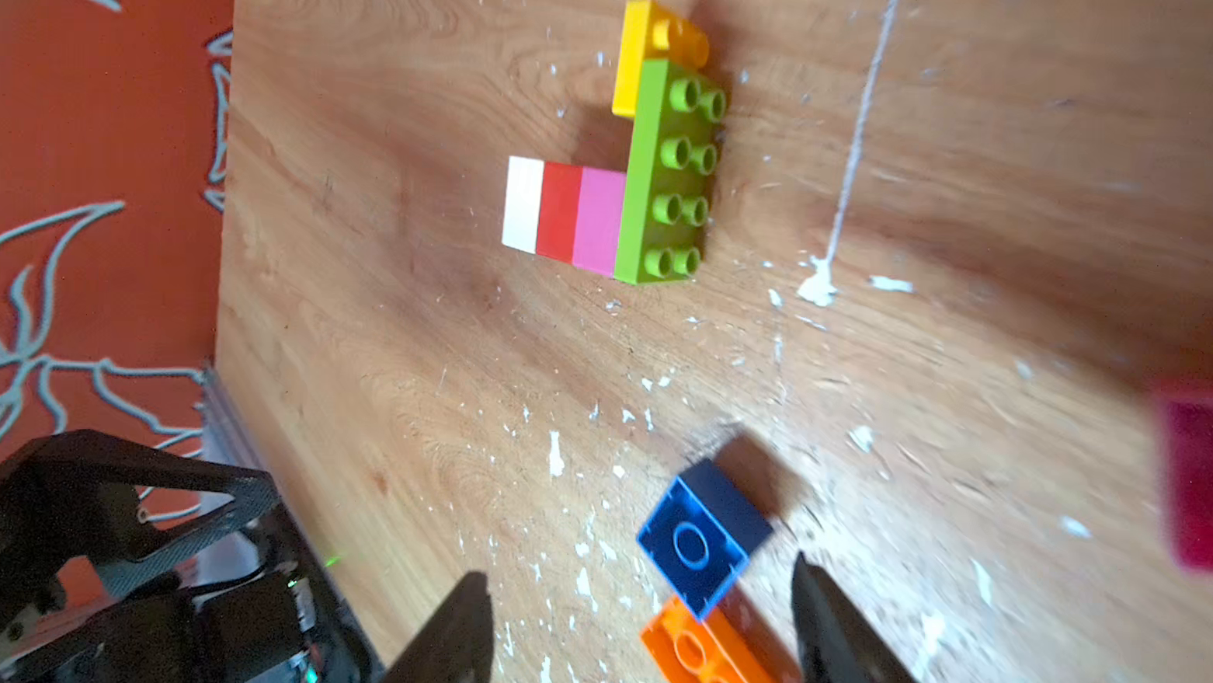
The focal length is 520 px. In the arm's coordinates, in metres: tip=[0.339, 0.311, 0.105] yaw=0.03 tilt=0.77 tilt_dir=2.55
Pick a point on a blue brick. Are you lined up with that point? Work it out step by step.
Blue brick: pixel (701, 535)
Going straight down, the gripper lands at: (819, 461)
Gap right in the picture ~ -0.031 m
Gap up in the picture ~ -0.024 m
Picture right, in the arm's axes = (cos(yaw), sin(yaw)) = (cos(0.03), sin(0.03)) = (1.000, 0.030)
Picture up, in the arm's axes = (-sin(yaw), cos(yaw)) = (-0.030, 1.000)
Move = gap right * picture right + gap up * picture up = -0.031 * (1.000, 0.030) + (-0.024) * (-0.030, 1.000) = (-0.030, -0.025) m
Goal = tip + move = (0.339, 0.311) + (-0.030, -0.025) = (0.309, 0.286) m
Length of the move = sqrt((-0.030)**2 + (-0.025)**2) = 0.039 m
Lined up (within 0.02 m)? 0.039 >= 0.02, so no
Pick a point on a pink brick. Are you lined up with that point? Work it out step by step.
Pink brick: pixel (603, 186)
Going straight down, the gripper lands at: (819, 461)
Gap right in the picture ~ -0.062 m
Gap up in the picture ~ 0.082 m
Picture right, in the arm's axes = (cos(yaw), sin(yaw)) = (cos(0.03), sin(0.03)) = (1.000, 0.030)
Picture up, in the arm's axes = (-sin(yaw), cos(yaw)) = (-0.030, 1.000)
Move = gap right * picture right + gap up * picture up = -0.062 * (1.000, 0.030) + 0.082 * (-0.030, 1.000) = (-0.064, 0.080) m
Goal = tip + move = (0.339, 0.311) + (-0.064, 0.080) = (0.275, 0.391) m
Length of the move = sqrt((-0.064)**2 + 0.080**2) = 0.102 m
Lined up (within 0.02 m)? 0.102 >= 0.02, so no
